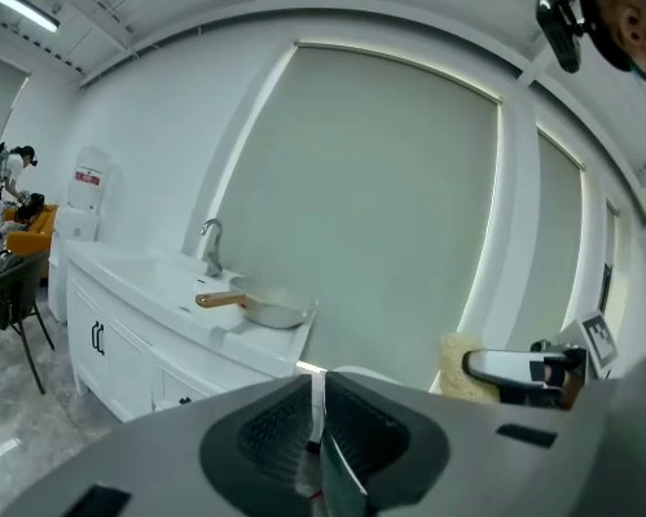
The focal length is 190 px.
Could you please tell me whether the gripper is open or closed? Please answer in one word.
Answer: Closed
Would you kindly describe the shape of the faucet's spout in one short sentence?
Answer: The spout is curved, arching over like a hook.
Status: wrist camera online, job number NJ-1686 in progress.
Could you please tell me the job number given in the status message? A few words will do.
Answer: Job number NJ-1686
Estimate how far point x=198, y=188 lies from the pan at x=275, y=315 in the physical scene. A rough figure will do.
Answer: 33 inches
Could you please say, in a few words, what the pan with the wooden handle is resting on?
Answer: A white sink counter
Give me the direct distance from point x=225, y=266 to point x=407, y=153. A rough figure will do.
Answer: 48 inches
